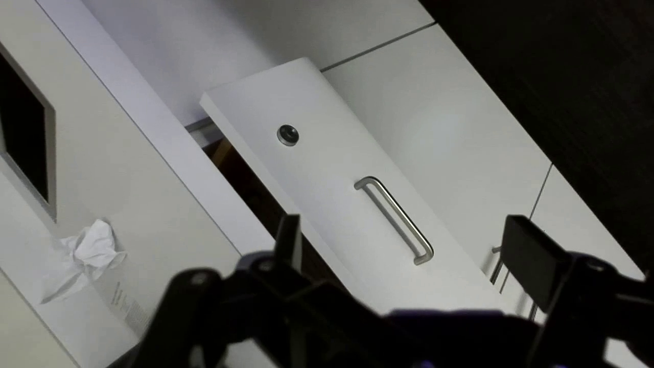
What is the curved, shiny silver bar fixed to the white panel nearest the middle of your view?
It is a metal pull handle.
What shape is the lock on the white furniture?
The lock is round.
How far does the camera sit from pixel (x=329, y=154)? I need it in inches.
16.3
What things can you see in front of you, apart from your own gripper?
White cabinet furniture, metal handles, a lock, crumpled white material, a dark floor
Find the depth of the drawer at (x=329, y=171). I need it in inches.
15.8
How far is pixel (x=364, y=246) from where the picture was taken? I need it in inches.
15.0
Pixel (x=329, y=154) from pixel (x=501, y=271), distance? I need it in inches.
15.1
